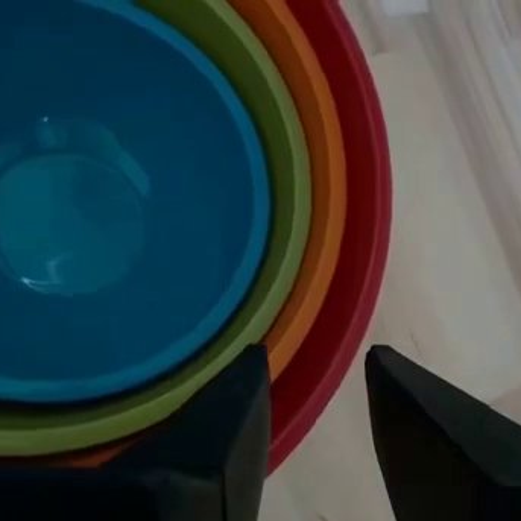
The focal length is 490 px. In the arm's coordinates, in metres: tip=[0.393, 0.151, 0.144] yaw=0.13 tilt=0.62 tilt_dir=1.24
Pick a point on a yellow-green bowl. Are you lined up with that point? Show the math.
Yellow-green bowl: pixel (275, 306)
Spot straight below the gripper: (198, 364)
Offset right in the image: about 0.013 m
Offset up in the image: about 0.021 m
Image right, in the arm's axes = (cos(yaw), sin(yaw)) = (cos(0.13), sin(0.13)) = (0.992, 0.130)
Image up, in the arm's axes = (-sin(yaw), cos(yaw)) = (-0.130, 0.992)
Move = offset right * image right + offset up * image up = 0.013 * (0.992, 0.130) + 0.021 * (-0.130, 0.992) = (0.010, 0.023) m
Target = tip + move = (0.393, 0.151) + (0.010, 0.023) = (0.403, 0.174) m
Length of the move = sqrt(0.010^2 + 0.023^2) = 0.025 m
Lined up (within 0.02 m)? 0.025 >= 0.02, so no
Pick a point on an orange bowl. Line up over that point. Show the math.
Orange bowl: pixel (316, 169)
Spot straight below the gripper: (198, 364)
Offset right in the image: about 0.029 m
Offset up in the image: about 0.075 m
Image right, in the arm's axes = (cos(yaw), sin(yaw)) = (cos(0.13), sin(0.13)) = (0.992, 0.130)
Image up, in the arm's axes = (-sin(yaw), cos(yaw)) = (-0.130, 0.992)
Move = offset right * image right + offset up * image up = 0.029 * (0.992, 0.130) + 0.075 * (-0.130, 0.992) = (0.019, 0.078) m
Target = tip + move = (0.393, 0.151) + (0.019, 0.078) = (0.412, 0.229) m
Length of the move = sqrt(0.019^2 + 0.078^2) = 0.080 m
Lined up already (within 0.02 m)? 0.080 >= 0.02, so no
